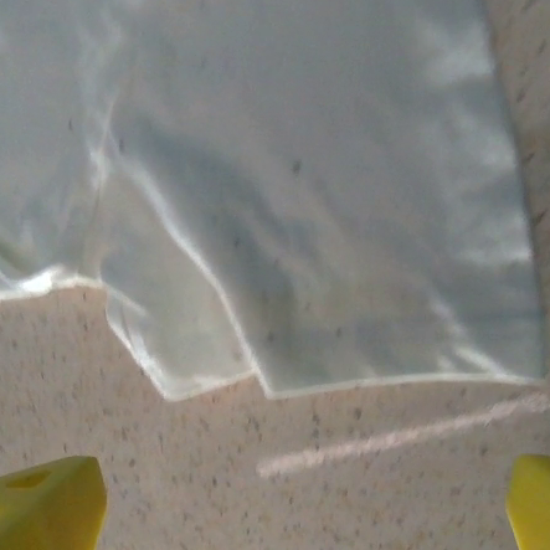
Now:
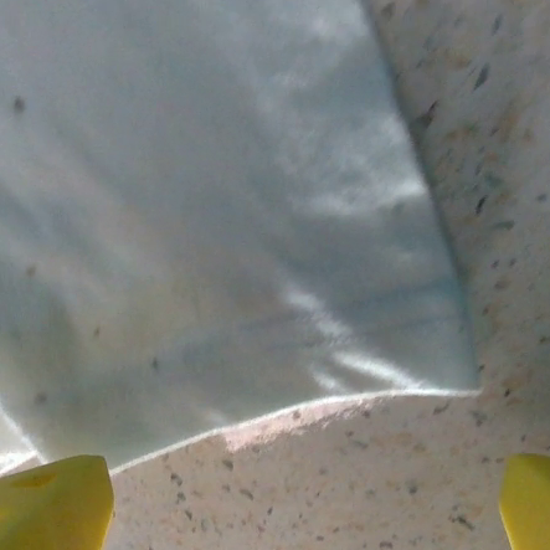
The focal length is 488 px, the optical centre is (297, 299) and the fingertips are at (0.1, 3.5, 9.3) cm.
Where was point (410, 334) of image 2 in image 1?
[505, 341]
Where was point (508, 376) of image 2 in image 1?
out of view
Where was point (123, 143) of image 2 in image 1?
[353, 199]
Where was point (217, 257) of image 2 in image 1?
[394, 274]
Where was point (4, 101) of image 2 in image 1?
[289, 165]
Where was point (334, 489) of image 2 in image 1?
[427, 443]
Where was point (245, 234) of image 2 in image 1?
[415, 264]
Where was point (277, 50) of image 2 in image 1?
[462, 167]
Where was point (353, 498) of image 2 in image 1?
[439, 452]
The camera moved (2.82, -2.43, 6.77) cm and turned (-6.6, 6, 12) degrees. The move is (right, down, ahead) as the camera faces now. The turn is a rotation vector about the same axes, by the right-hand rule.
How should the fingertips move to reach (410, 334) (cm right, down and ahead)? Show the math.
In image 1: (505, 341)
Lens distortion: small
With the camera's turn undone = (505, 341) rotated by (6.6, -6, -12) degrees = (446, 247)
Disparity in y = 247 - 334 = -87 px
Pixels from centre = 247 - 299 = -52 px
Depth = (focal length * move down - pixels from centre * move ahead) / disparity = (488 * (-2.43) - (-52) * 6.77) / (-87) = (-1185.84 - (-352.04)) / (-87) = -833.8 / (-87) = 9.6 cm
Right of the camera = (x - centre x) * depth / focal length = (410 - 297) * 9.6 / 488 = 2.2 cm
Down from the camera = (y - centre y) * depth / focal length = (334 - 299) * 9.6 / 488 = 0.7 cm
From the fingertips = (right, down, depth) - fingertips = (2.2, 0.7, 9.6) - (0.1, 3.5, 9.3) = (2.1, -2.8, 0.3) cm
Between the fingers? no
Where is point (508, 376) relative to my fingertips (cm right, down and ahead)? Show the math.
In image 1: out of view, so can't triangulate
Depth by eye ~ 9.8 cm
Right of the camera = (x - centre x) * depth / focal length = (508 - 297) * 9.8 / 488 = 4.2 cm
Down from the camera = (y - centre y) * depth / focal length = (376 - 299) * 9.8 / 488 = 1.5 cm
From the fingertips = (right, down, depth) - fingertips = (4.2, 1.5, 9.8) - (0.1, 3.5, 9.3) = (4.1, -2.0, 0.5) cm
Between the fingers? maybe
